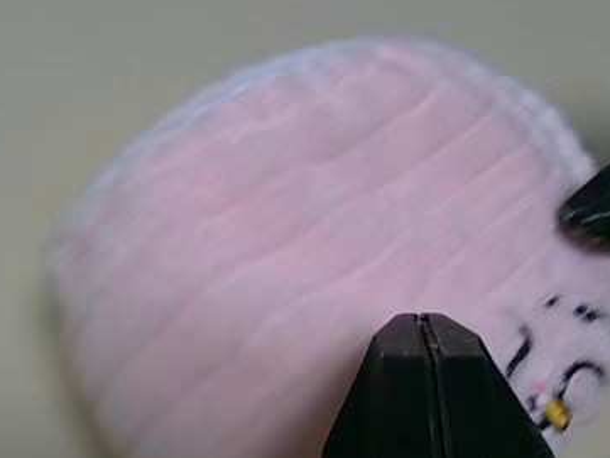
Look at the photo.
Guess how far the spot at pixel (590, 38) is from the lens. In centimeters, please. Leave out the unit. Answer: 35.4
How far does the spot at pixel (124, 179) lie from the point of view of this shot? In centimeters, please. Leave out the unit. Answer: 14.9
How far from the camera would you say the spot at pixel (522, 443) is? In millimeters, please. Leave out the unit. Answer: 78
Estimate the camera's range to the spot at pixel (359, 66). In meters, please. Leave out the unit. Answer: 0.170
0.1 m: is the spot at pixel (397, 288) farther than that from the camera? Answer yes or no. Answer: yes
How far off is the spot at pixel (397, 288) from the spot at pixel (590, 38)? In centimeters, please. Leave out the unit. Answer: 27.5
